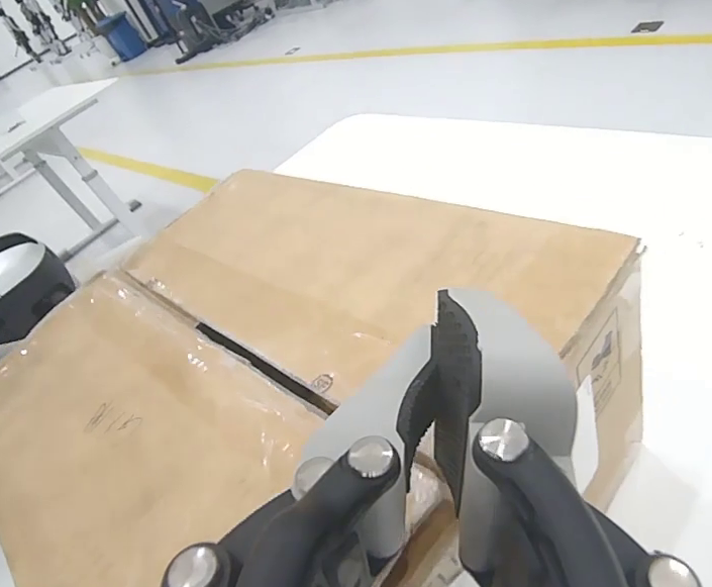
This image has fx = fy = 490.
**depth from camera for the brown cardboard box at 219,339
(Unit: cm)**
24.8 cm

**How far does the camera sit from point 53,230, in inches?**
118.5 in

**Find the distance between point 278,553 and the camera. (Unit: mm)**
70 mm

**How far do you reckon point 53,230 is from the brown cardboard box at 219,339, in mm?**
3221 mm

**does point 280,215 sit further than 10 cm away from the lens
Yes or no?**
yes

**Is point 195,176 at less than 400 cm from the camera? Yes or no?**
yes

